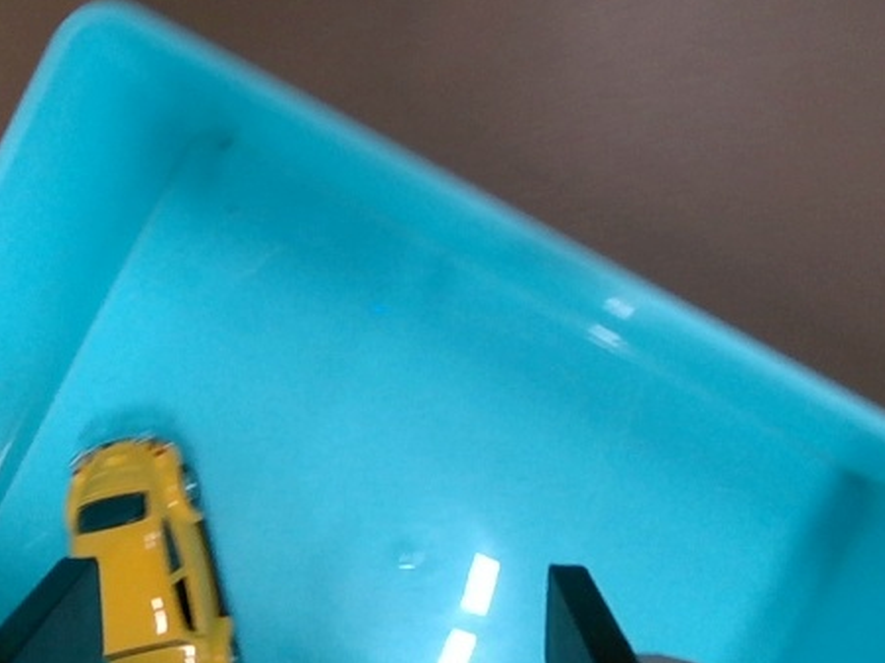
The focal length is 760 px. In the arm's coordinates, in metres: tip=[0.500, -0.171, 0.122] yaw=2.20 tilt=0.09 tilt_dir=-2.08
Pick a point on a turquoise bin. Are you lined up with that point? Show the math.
Turquoise bin: at (412, 390)
Going straight down, the gripper lands at: (363, 445)
Error right in the image ~ 0.019 m
Error up in the image ~ 0.022 m
Image right, in the arm's axes = (cos(yaw), sin(yaw)) = (cos(2.20), sin(2.20)) = (-0.589, 0.808)
Image up, in the arm's axes = (-sin(yaw), cos(yaw)) = (-0.808, -0.589)
Move = error right * image right + error up * image up = 0.019 * (-0.589, 0.808) + 0.022 * (-0.808, -0.589) = (-0.029, 0.002) m
Goal = tip + move = (0.500, -0.171) + (-0.029, 0.002) = (0.471, -0.169) m
Distance to move = sqrt((-0.029)**2 + 0.002**2) = 0.029 m
Lined up (within 0.02 m)? 0.029 >= 0.02, so no
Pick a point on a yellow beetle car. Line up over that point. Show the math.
Yellow beetle car: at (132, 508)
Going straight down, the gripper lands at: (363, 445)
Error right in the image ~ -0.081 m
Error up in the image ~ -0.016 m
Image right, in the arm's axes = (cos(yaw), sin(yaw)) = (cos(2.20), sin(2.20)) = (-0.589, 0.808)
Image up, in the arm's axes = (-sin(yaw), cos(yaw)) = (-0.808, -0.589)
Move = error right * image right + error up * image up = -0.081 * (-0.589, 0.808) + (-0.016) * (-0.808, -0.589) = (0.061, -0.056) m
Goal = tip + move = (0.500, -0.171) + (0.061, -0.056) = (0.561, -0.227) m
Distance to move = sqrt(0.061**2 + (-0.056)**2) = 0.083 m
Lined up to begin with (within 0.02 m)? 0.083 >= 0.02, so no
